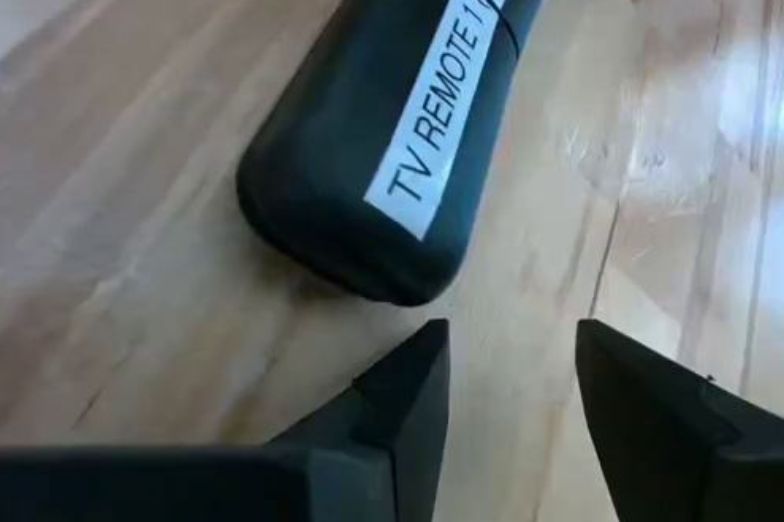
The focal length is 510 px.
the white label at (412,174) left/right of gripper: left
